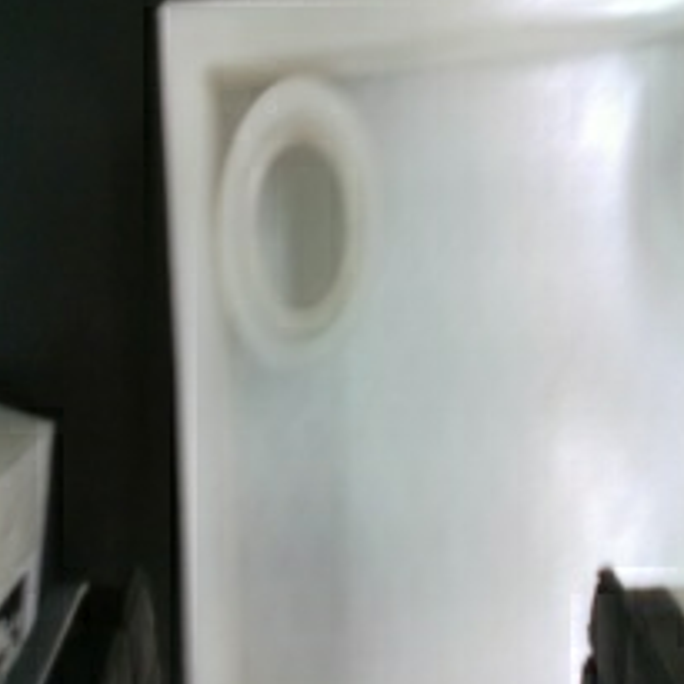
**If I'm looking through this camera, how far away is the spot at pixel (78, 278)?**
Its depth is about 131 millimeters.

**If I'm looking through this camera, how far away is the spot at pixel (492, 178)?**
Its depth is about 135 millimeters.

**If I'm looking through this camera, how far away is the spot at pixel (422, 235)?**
Its depth is about 135 millimeters.

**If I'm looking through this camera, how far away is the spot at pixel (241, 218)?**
Its depth is about 132 millimeters.

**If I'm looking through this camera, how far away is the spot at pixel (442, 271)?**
Its depth is about 137 millimeters.

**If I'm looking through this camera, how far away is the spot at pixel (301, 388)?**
Its depth is about 137 millimeters.

